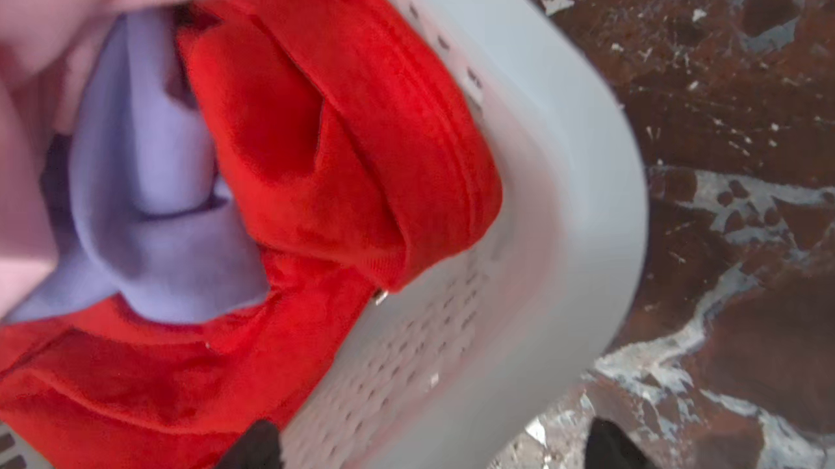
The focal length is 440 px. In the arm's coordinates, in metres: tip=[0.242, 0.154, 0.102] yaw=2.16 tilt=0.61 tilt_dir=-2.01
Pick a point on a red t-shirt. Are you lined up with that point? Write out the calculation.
Red t-shirt: at (333, 147)
Spot straight below the gripper: (422, 440)
Error right in the picture ≈ -0.019 m
Error up in the picture ≈ 0.060 m
Picture right, in the arm's axes = (cos(yaw), sin(yaw)) = (cos(2.16), sin(2.16)) = (-0.556, 0.831)
Picture up, in the arm's axes = (-sin(yaw), cos(yaw)) = (-0.831, -0.556)
Move = error right × picture right + error up × picture up = -0.019 × (-0.556, 0.831) + 0.060 × (-0.831, -0.556) = (-0.039, -0.049) m
Goal = tip + move = (0.242, 0.154) + (-0.039, -0.049) = (0.203, 0.105) m
Length of the move = √((-0.039)² + (-0.049)²) = 0.063 m
Lined up (within 0.02 m)? 0.063 ≥ 0.02, so no
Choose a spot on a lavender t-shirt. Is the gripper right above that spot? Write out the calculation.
Lavender t-shirt: at (158, 173)
Spot straight below the gripper: (422, 440)
Error right in the picture ≈ -0.068 m
Error up in the picture ≈ 0.055 m
Picture right, in the arm's axes = (cos(yaw), sin(yaw)) = (cos(2.16), sin(2.16)) = (-0.556, 0.831)
Picture up, in the arm's axes = (-sin(yaw), cos(yaw)) = (-0.831, -0.556)
Move = error right × picture right + error up × picture up = -0.068 × (-0.556, 0.831) + 0.055 × (-0.831, -0.556) = (-0.008, -0.087) m
Goal = tip + move = (0.242, 0.154) + (-0.008, -0.087) = (0.234, 0.067) m
Length of the move = √((-0.008)² + (-0.087)²) = 0.087 m
Lined up (within 0.02 m)? 0.087 ≥ 0.02, so no
